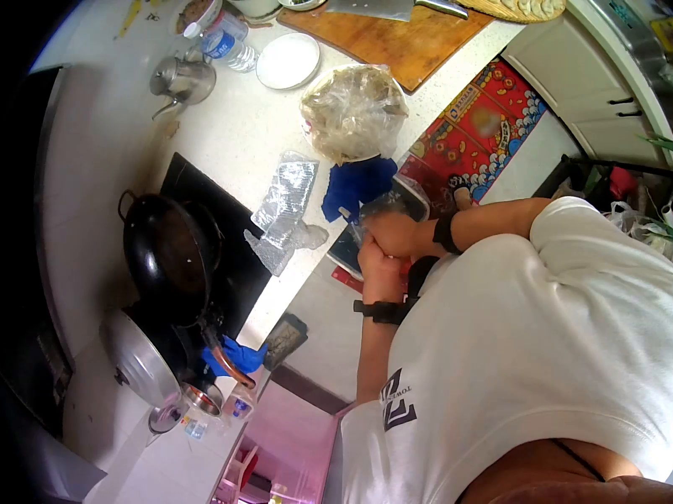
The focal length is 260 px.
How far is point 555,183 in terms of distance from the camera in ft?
3.273

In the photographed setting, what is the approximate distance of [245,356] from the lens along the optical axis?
0.750 m

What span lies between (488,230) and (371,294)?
8.66 inches

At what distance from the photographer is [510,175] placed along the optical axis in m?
1.108

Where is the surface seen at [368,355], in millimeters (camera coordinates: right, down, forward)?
(53, 179, 419)

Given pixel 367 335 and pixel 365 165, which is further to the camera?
pixel 365 165

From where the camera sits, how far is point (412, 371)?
222 mm

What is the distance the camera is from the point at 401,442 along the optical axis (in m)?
0.174

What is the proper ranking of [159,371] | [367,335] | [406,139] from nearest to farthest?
[367,335]
[406,139]
[159,371]

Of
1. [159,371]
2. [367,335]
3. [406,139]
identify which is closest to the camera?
[367,335]

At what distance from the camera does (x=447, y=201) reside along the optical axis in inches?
47.28

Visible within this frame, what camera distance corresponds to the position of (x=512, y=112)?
98.2 centimetres

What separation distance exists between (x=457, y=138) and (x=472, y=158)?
0.133 meters

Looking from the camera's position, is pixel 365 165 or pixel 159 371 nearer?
pixel 365 165

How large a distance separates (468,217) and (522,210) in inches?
3.32

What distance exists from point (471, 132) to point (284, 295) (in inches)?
45.83

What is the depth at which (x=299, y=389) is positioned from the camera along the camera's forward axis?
222.7 centimetres

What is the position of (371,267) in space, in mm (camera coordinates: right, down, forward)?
(61, 27, 451)

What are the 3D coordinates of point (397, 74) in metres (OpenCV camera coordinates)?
(0.106, -0.354, 0.414)

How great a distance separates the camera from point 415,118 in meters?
0.454

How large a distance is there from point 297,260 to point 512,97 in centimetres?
136.6

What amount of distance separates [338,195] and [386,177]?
0.104 m
